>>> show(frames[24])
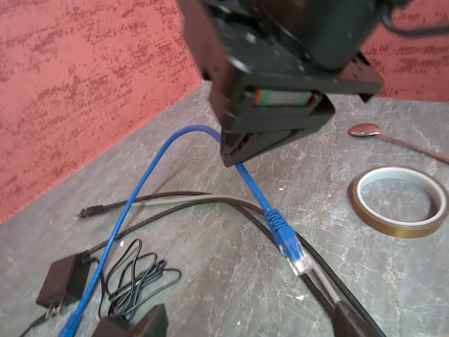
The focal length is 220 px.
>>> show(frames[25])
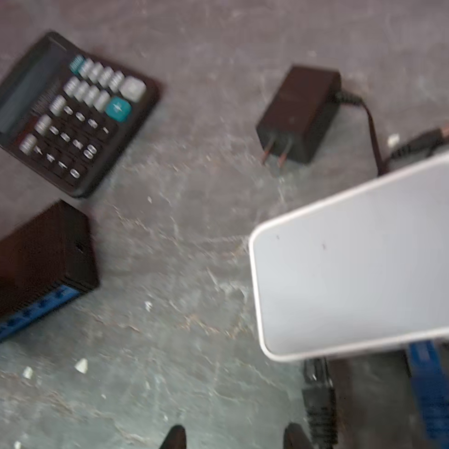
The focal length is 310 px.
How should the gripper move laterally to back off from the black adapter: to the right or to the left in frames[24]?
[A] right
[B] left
A
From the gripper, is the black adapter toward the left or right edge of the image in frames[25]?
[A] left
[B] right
B
